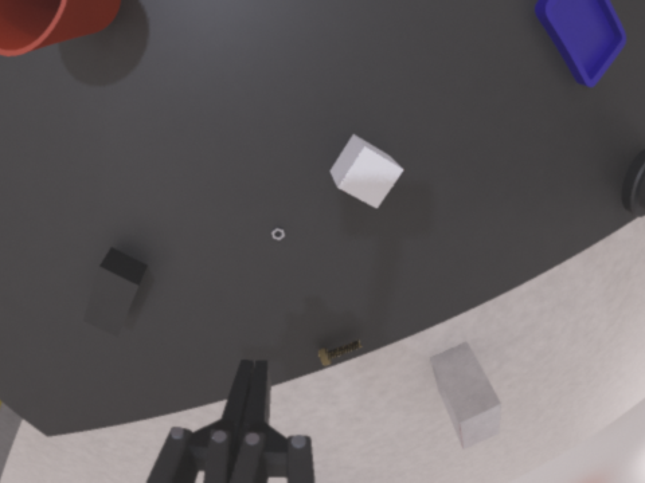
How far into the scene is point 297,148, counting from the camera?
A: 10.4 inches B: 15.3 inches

A

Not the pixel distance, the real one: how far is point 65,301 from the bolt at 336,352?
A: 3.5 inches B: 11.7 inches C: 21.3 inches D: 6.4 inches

B

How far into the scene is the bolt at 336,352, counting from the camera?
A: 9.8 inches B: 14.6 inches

B

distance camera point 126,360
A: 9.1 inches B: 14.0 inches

B

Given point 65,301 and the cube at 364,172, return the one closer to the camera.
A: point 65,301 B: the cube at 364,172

B

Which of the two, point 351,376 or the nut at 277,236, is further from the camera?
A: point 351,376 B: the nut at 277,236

A

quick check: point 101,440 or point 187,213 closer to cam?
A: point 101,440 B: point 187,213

B

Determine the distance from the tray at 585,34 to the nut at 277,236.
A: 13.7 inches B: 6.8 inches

A

